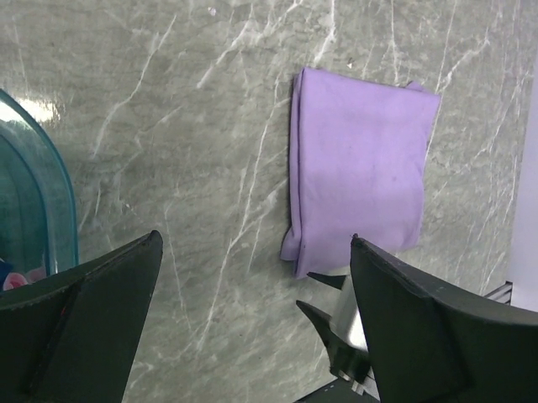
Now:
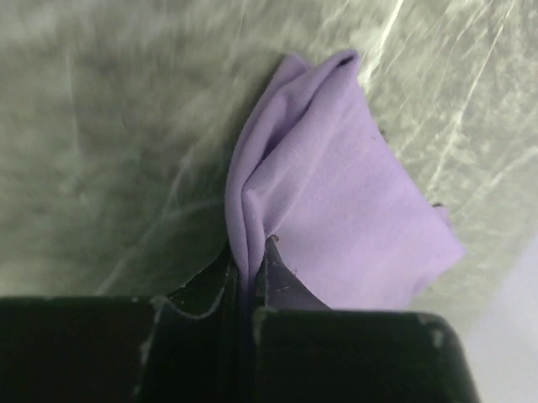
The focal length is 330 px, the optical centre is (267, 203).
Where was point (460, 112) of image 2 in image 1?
[392, 40]
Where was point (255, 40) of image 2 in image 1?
[285, 33]
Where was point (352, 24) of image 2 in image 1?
[317, 17]
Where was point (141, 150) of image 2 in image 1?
[262, 79]
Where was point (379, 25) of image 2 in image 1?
[328, 13]
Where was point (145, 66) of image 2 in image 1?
[257, 50]
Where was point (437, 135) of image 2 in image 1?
[384, 55]
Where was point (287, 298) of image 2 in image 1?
on the gripper
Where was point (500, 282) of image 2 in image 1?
[520, 168]
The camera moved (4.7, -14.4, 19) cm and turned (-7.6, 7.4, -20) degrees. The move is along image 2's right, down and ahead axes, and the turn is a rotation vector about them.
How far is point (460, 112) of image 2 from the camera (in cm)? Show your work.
Match in image 1: (392, 40)
Lens distortion: small
Without the rotation = (392, 40) rotated by (7.6, -7.4, 20) degrees = (408, 40)
Disparity in y = 40 - 112 = -72 px
Pixels from centre = 40 - 203 = -163 px
Depth = (focal length · move down - pixels from centre · move ahead) / disparity = (330 · (-14.4) - (-163) · 19) / (-72) = (-4752 - (-3097)) / (-72) = -1655 / (-72) = 23.0 cm
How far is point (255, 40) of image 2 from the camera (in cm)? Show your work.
Match in image 1: (285, 33)
Lens distortion: small
Without the rotation = (285, 33) rotated by (7.6, -7.4, 20) degrees = (312, -13)
Disparity in x = 312 - 255 = 57 px
Pixels from centre = 312 - 267 = 45 px
Depth = (focal length · move right - pixels from centre · move ahead) / disparity = (330 · 4.7 - 45 · 19) / 57 = (1551 - 855) / 57 = 696 / 57 = 12.2 cm
